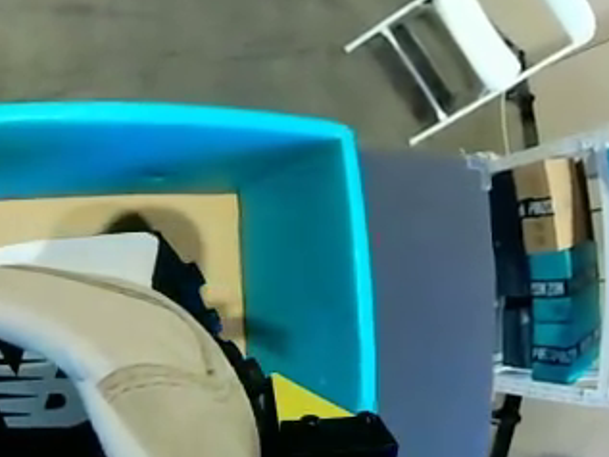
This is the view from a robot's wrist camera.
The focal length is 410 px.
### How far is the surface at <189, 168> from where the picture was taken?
~8.2in.

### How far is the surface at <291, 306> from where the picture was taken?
~8.9in.

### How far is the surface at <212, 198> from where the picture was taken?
~11.2in.

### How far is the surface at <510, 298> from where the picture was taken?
~50.4in.

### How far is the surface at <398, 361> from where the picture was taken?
~14.3in.

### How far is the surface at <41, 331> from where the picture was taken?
~2.6in.

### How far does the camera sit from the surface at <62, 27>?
~35.8in.

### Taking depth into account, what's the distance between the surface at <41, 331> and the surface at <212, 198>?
~8.7in.

